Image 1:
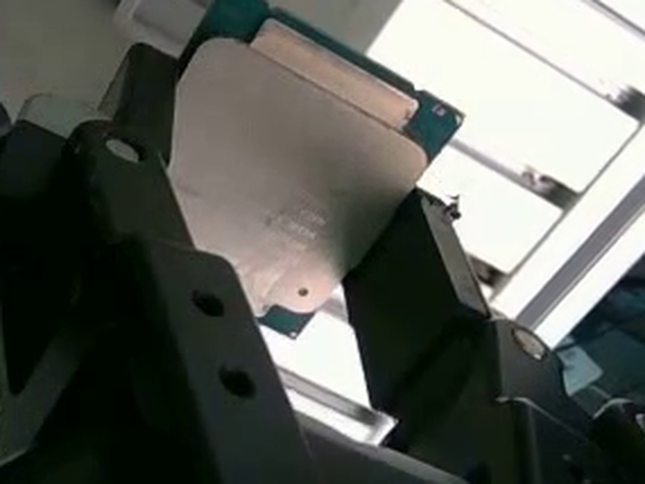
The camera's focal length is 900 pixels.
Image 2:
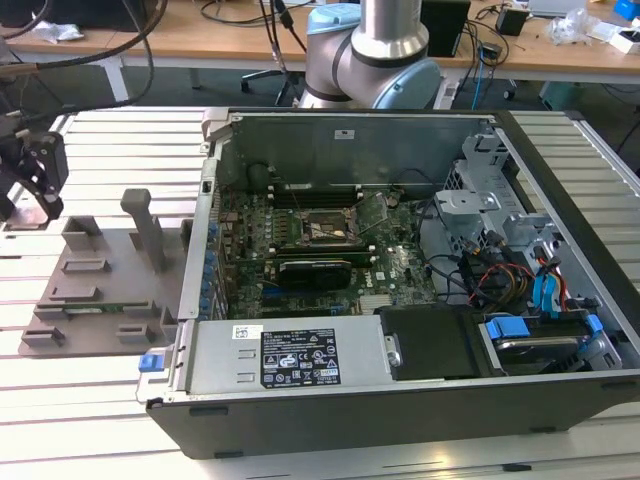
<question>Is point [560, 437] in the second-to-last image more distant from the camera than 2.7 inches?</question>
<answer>yes</answer>
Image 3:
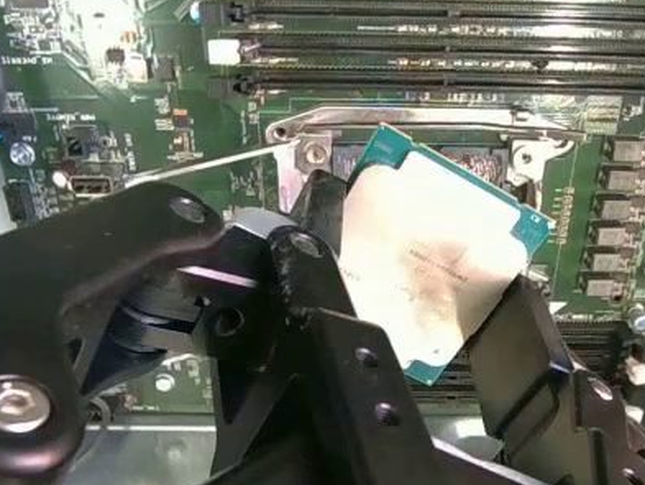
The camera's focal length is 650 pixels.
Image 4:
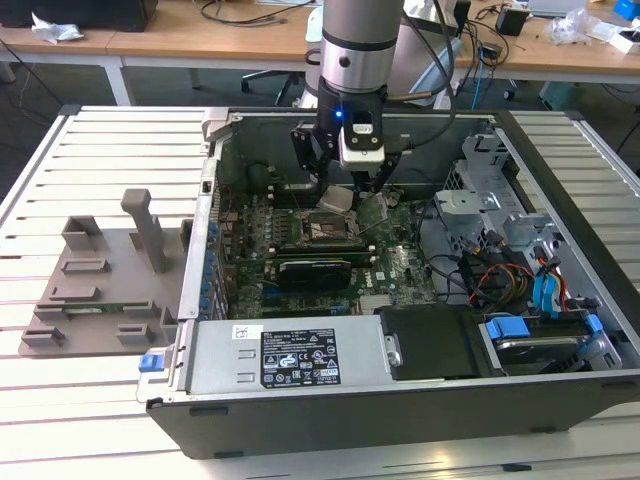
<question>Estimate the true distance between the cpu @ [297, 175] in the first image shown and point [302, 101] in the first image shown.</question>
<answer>0.5 inches</answer>
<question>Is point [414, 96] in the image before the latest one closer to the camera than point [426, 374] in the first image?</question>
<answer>no</answer>
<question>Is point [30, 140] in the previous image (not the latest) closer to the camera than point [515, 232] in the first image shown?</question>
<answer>yes</answer>
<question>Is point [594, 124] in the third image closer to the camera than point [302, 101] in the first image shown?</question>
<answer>no</answer>
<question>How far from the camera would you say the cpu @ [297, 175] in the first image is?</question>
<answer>5.7 inches</answer>
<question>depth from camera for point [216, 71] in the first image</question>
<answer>5.3 inches</answer>
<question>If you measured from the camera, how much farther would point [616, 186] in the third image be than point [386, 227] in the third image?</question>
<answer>3.0 inches</answer>
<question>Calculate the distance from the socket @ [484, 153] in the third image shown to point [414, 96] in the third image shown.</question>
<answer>1.2 inches</answer>
